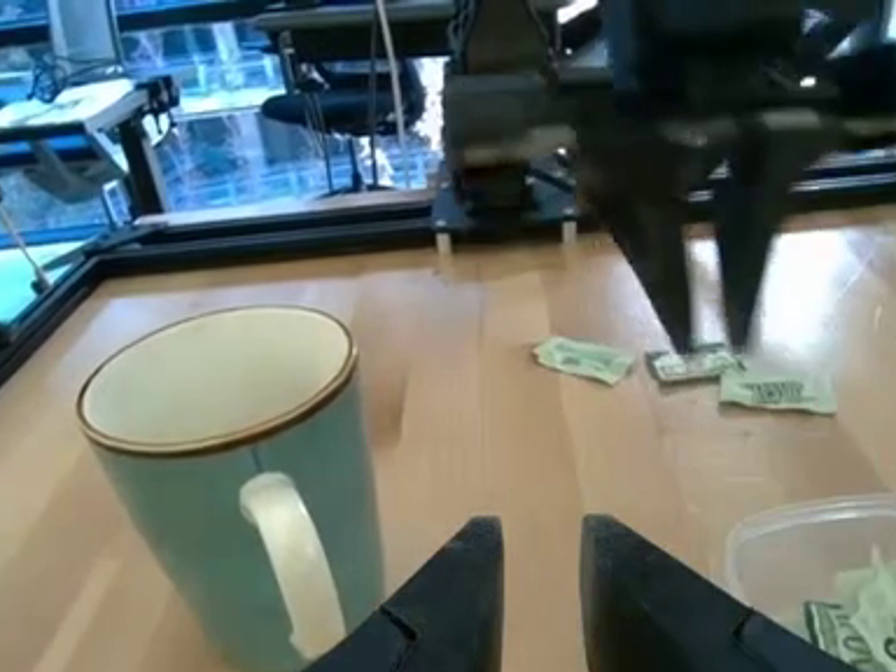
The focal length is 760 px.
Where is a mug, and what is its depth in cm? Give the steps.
Pixel: (218, 407)
Opposite edges: (147, 545), (361, 420)
Apparent size = √((361 − 147)² + (545 − 420)²) = 248 px
Actual size ≈ 8.3 cm
Depth = focal length × actual size / apparent size = 760 × 8.3 / 248 = 25.4 cm
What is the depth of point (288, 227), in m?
0.709
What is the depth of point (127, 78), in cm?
209.0
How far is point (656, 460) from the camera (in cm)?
38.3
